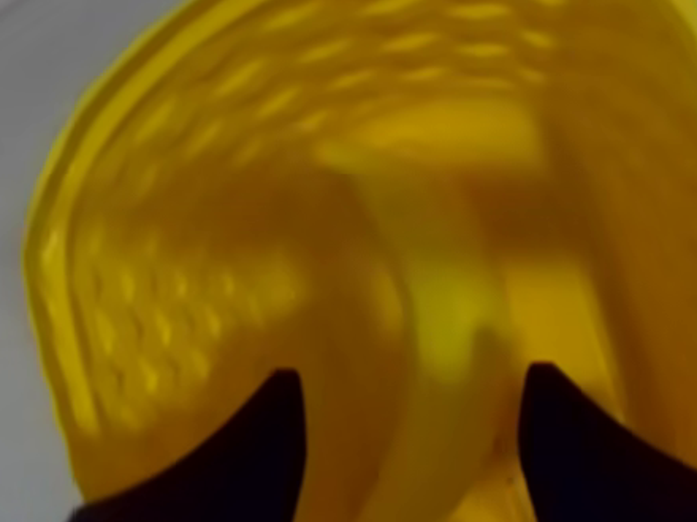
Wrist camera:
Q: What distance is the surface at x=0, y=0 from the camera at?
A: ~14.5 in.
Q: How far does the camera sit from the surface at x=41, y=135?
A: ~13.1 in.
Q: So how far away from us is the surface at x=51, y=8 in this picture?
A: ~13.7 in.
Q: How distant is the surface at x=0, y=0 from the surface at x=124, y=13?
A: ~5.9 in.
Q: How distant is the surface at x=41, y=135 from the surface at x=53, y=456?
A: ~7.4 in.
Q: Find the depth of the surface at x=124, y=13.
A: ~12.4 in.
